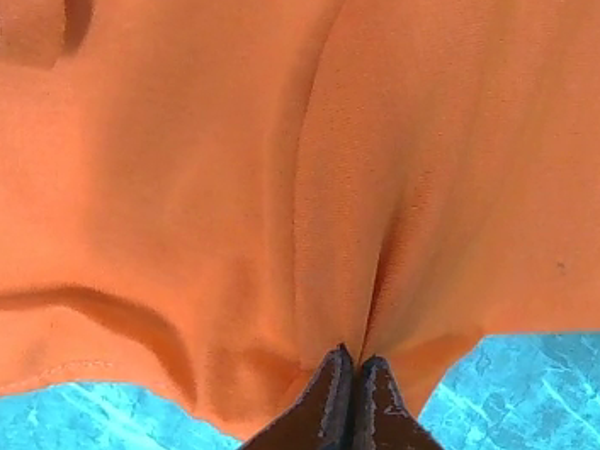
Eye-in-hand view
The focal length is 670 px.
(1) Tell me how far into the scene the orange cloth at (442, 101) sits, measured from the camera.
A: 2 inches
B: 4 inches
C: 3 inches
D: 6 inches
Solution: D
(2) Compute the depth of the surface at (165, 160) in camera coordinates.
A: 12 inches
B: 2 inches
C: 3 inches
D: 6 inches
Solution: D
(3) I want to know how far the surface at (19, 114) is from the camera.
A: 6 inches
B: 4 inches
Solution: A
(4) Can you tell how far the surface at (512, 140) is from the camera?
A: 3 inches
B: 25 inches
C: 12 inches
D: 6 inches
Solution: D
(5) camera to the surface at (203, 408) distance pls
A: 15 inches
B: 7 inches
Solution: B
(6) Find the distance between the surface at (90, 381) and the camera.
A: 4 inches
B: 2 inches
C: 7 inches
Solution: C
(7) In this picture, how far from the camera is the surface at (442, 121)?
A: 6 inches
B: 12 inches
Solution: A
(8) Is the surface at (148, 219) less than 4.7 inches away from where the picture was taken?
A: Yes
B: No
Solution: B
